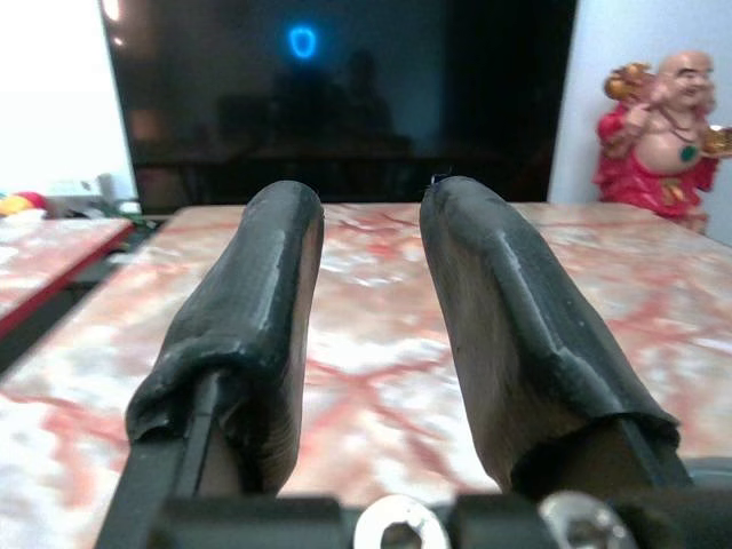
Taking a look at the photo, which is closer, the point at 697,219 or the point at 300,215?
the point at 300,215

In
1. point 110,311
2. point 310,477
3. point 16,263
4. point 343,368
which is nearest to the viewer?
point 310,477

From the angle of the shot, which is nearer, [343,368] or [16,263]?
[343,368]

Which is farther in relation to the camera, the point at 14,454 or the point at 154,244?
the point at 154,244

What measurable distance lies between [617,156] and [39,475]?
1152 mm

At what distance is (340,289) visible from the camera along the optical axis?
0.52 m

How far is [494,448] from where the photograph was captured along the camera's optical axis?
73 mm

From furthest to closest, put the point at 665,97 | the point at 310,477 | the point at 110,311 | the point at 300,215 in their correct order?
1. the point at 665,97
2. the point at 110,311
3. the point at 310,477
4. the point at 300,215

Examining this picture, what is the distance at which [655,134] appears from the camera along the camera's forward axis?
1052mm

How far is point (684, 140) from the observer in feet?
3.45

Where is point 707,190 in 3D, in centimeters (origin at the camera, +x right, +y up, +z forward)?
(86.1, 19.0, 113.2)

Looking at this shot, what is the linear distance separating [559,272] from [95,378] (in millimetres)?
402

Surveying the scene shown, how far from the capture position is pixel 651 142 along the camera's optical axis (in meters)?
1.05

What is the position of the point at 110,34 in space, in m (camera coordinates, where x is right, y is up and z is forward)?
(-0.544, 0.494, 0.968)

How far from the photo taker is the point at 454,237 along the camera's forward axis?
0.257 ft

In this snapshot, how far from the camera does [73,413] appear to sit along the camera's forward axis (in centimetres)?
32.9

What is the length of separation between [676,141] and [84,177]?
1466 mm

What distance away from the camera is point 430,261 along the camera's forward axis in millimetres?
100

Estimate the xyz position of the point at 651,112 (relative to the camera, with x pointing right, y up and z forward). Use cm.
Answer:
(66.0, 35.3, 103.8)

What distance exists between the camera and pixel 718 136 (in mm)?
1056

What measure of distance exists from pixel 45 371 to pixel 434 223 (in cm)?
41.0

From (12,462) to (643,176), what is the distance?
1.25 m

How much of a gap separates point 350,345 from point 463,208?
0.34 metres
